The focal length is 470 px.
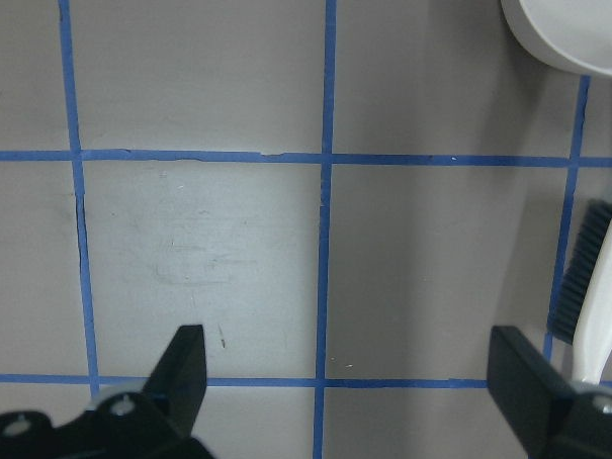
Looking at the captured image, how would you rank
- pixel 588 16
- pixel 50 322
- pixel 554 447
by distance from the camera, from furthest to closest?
1. pixel 50 322
2. pixel 588 16
3. pixel 554 447

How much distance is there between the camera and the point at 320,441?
518 mm

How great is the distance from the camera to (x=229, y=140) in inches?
17.72

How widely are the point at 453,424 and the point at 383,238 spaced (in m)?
0.22

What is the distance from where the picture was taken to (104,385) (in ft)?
1.65

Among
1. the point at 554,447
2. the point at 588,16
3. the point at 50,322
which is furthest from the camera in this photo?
the point at 50,322

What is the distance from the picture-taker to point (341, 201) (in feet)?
1.52

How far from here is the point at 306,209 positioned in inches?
18.26

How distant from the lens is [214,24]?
0.43 metres

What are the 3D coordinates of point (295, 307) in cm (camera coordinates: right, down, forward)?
(-1.0, 8.0, 48.5)

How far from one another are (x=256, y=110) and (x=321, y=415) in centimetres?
32.5

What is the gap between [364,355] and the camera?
0.50 m

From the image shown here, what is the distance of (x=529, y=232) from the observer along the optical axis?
468 millimetres

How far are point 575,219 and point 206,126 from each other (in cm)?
37.2

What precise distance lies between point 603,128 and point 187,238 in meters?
0.42

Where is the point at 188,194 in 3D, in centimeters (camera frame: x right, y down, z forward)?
(-11.4, -3.4, 46.1)

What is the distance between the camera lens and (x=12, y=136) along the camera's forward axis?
1.475ft

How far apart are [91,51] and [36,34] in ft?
0.17

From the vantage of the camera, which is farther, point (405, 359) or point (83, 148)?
point (405, 359)

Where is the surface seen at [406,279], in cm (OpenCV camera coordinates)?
(10.1, 5.1, 47.9)

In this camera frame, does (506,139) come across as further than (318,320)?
No

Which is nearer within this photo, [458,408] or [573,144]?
[573,144]

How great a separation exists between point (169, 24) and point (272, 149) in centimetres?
14.5
